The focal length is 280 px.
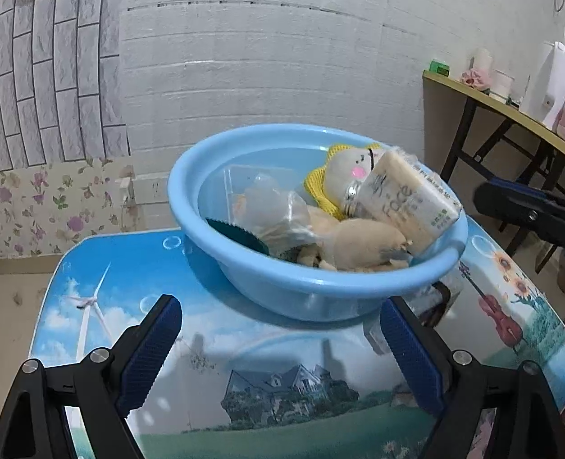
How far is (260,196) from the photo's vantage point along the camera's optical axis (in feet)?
0.668

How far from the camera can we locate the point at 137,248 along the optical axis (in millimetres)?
268

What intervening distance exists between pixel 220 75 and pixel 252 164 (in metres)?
0.451

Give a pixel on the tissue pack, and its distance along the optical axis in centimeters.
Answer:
(408, 200), 17.3 centimeters

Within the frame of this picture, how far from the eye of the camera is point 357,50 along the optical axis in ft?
2.079

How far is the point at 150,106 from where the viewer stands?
1.975 feet

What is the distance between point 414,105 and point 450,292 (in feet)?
2.697

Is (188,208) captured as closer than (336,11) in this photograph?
Yes

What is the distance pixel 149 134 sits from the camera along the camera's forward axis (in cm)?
64.8

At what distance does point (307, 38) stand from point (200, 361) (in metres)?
0.728

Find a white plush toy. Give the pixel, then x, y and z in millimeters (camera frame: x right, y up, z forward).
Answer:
(350,168), at (62, 56, 244)

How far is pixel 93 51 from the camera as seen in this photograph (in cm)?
45.1

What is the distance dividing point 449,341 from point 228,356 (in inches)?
7.73

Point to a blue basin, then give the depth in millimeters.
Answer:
(323,290), 131 millimeters

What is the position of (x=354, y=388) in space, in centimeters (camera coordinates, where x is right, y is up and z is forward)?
(5.3, -11.7, 17.5)

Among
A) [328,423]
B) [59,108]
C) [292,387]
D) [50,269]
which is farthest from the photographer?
[50,269]

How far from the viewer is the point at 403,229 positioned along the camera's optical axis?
178 millimetres

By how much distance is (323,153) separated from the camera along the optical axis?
1.071ft

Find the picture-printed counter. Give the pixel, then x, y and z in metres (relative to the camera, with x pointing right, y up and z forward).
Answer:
(233,353), at (-0.037, -0.094, 0.192)

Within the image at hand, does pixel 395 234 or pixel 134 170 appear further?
pixel 134 170

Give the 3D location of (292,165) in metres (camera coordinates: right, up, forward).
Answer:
(0.012, 0.076, 0.325)

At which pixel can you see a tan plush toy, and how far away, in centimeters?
[363,240], 17.3 centimeters
